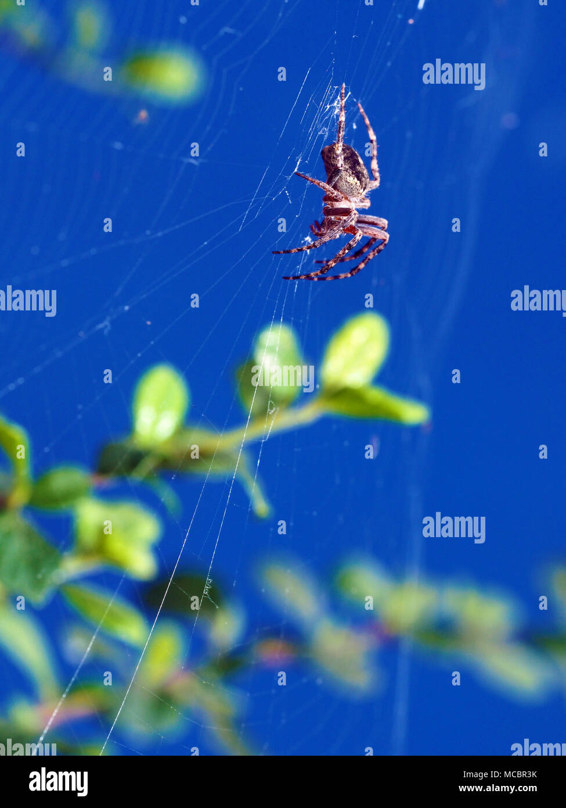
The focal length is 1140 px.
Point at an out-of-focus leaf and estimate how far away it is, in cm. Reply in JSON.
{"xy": [374, 405], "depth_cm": 18.7}
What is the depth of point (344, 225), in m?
0.27
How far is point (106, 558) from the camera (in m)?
0.18
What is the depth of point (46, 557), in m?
0.17
